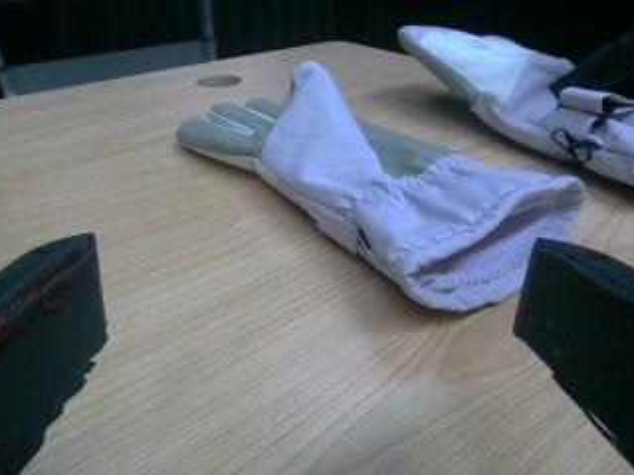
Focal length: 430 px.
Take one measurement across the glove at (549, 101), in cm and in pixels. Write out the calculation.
True span ≈ 6.8 cm
Edge pixels: (530, 145), (567, 61)
Span in the image = sqrt((567 - 530)^2 + (145 - 61)^2) = 92 px
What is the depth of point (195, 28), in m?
1.221
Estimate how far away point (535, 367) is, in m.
0.157
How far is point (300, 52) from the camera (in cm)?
58.2
